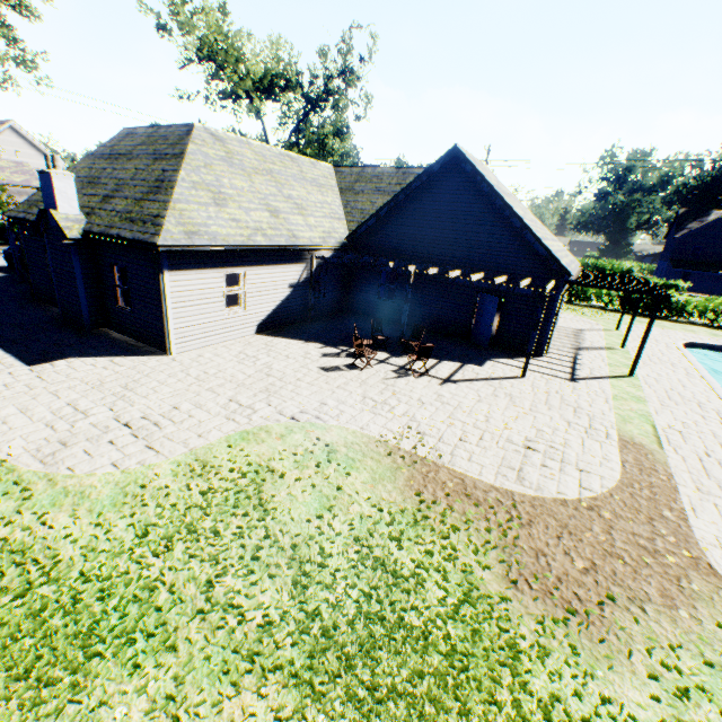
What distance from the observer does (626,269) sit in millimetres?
42125

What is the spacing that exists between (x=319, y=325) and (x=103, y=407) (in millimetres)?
9604

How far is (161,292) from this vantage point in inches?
428

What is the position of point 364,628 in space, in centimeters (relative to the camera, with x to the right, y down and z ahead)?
(5, 319, 429)

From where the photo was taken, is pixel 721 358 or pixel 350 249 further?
pixel 721 358

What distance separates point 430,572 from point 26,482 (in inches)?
264

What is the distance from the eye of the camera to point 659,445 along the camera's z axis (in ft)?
30.7

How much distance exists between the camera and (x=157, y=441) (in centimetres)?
737

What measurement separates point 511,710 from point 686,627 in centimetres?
288

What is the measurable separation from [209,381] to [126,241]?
5.19 meters

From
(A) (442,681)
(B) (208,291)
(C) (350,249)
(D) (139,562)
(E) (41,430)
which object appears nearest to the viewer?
(A) (442,681)

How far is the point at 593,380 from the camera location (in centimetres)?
1312

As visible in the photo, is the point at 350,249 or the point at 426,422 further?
the point at 350,249

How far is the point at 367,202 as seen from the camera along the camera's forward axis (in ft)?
66.0

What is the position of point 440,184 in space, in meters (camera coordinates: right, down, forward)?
(3.42, -7.60, 15.54)

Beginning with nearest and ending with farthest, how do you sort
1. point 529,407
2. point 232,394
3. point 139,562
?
point 139,562 → point 232,394 → point 529,407

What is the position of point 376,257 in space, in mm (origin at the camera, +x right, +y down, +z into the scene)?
(680, -4611, 16125)

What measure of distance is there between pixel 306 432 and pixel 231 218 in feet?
29.7

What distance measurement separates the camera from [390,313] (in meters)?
18.4

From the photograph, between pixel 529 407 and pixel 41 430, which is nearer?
pixel 41 430

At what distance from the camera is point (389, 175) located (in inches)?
830

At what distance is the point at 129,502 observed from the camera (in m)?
5.77

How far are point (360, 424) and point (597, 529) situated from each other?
16.4ft
